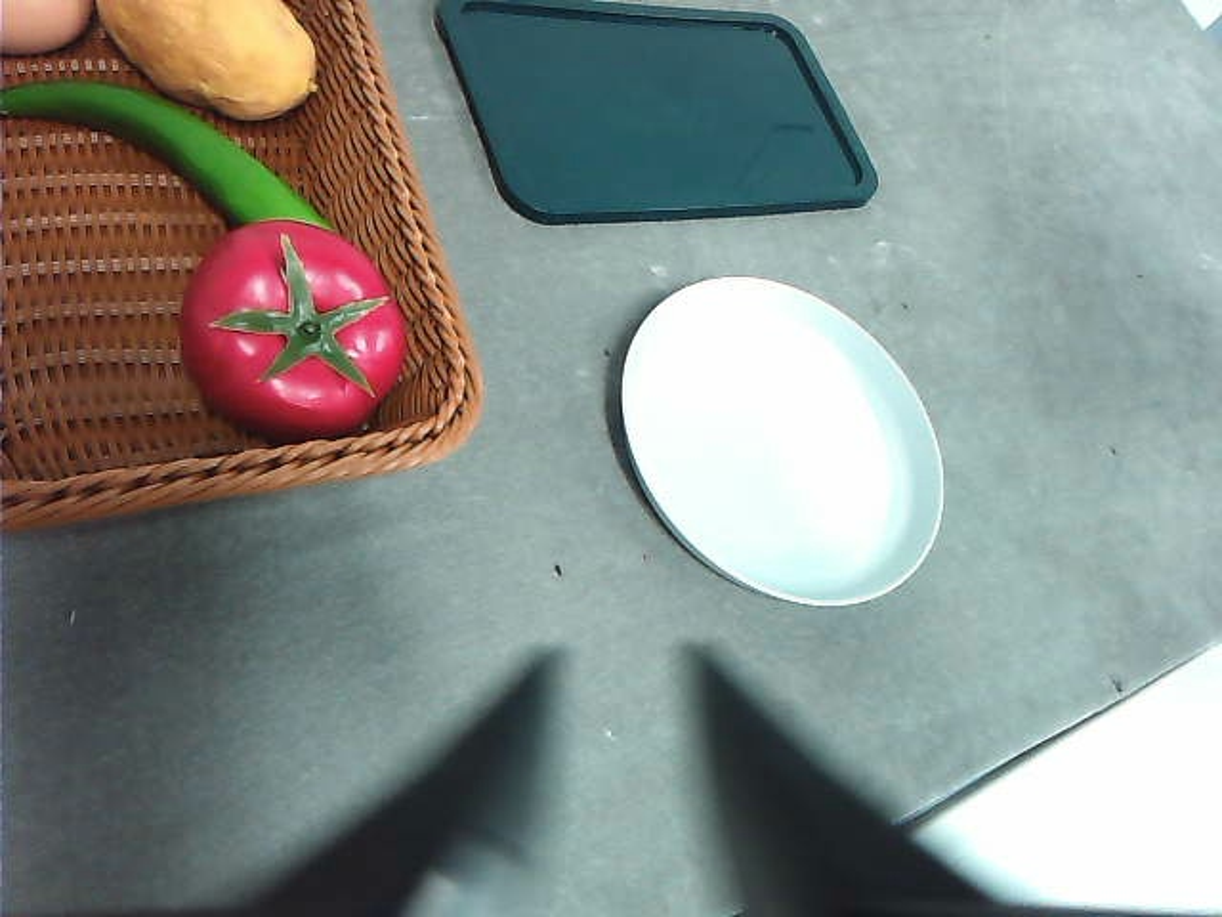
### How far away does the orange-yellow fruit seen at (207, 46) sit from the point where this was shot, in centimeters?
36.1 centimeters

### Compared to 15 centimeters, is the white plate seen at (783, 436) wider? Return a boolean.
true

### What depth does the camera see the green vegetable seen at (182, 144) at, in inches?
14.1 inches

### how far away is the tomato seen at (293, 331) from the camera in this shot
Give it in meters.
0.299 meters

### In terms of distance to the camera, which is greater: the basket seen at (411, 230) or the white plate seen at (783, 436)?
the white plate

